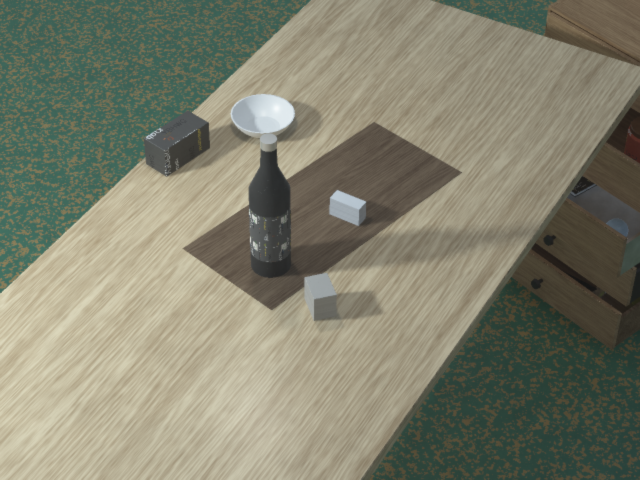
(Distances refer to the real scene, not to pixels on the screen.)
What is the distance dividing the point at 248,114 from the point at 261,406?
2.637ft

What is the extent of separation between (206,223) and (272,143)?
35.5cm

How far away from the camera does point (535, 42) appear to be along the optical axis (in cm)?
336.4

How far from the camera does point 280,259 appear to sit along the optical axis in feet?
9.073

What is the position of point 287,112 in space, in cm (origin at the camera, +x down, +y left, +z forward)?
(-26.7, 6.8, 312.7)

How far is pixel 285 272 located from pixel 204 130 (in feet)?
1.327

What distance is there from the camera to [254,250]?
9.061 feet

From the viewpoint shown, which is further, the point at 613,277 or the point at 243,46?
the point at 243,46

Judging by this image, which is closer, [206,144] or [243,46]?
[206,144]

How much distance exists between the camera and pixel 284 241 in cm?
274.3

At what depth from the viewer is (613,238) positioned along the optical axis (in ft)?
11.273

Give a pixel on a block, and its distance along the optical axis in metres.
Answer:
(347, 207), 2.885 metres

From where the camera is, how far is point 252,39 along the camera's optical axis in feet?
15.372

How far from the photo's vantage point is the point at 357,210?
287.5cm

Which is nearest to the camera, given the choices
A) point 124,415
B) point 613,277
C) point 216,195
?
point 124,415

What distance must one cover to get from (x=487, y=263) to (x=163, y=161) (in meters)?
0.680

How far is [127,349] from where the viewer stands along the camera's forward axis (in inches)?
104.49

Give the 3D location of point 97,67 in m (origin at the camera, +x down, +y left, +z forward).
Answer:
(-0.528, 0.681, 4.569)
